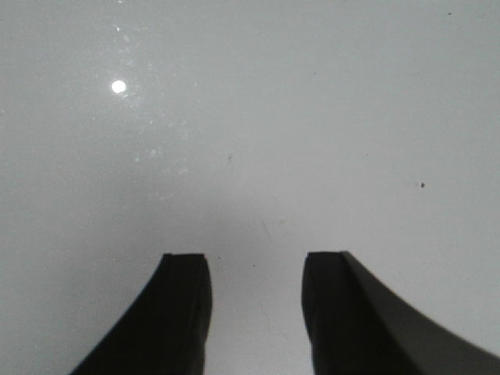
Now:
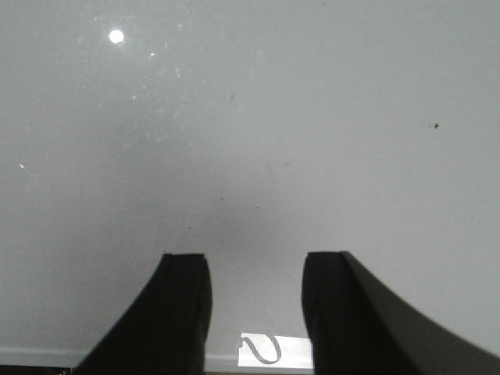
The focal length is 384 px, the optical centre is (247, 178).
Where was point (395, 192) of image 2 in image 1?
[386, 250]
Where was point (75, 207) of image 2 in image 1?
[76, 266]
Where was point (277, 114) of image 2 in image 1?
[272, 174]
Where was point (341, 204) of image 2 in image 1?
hidden
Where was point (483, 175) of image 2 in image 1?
[469, 233]
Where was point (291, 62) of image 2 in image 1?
[285, 126]
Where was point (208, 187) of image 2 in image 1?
[206, 245]
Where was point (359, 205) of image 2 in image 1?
hidden
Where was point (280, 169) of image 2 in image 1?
[275, 228]
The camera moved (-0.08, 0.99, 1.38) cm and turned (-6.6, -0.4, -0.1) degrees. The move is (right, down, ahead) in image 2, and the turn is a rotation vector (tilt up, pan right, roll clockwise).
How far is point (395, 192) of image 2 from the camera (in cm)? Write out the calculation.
In image 1: (386, 250)
Lens distortion: small
Without the rotation = (386, 250) rotated by (6.6, 0.4, 0.1) degrees = (387, 205)
Shift in y = 205 - 192 = 13 px
Pixels from centre = 205 - 178 = 27 px
Depth = (focal length * move down - pixels from centre * move ahead) / shift = (384 * 0.99 - 27 * 1.38) / 13 = (380.16 - 37.26) / 13 = 342.9 / 13 = 26.4 cm
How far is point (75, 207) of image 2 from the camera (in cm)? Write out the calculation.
In image 1: (76, 266)
Lens distortion: small
Without the rotation = (76, 266) rotated by (6.6, 0.4, 0.1) degrees = (82, 220)
Shift in y = 220 - 207 = 13 px
Pixels from centre = 220 - 178 = 42 px
Depth = (focal length * move down - pixels from centre * move ahead) / shift = (384 * 0.99 - 42 * 1.38) / 13 = (380.16 - 57.96) / 13 = 322.2 / 13 = 24.8 cm
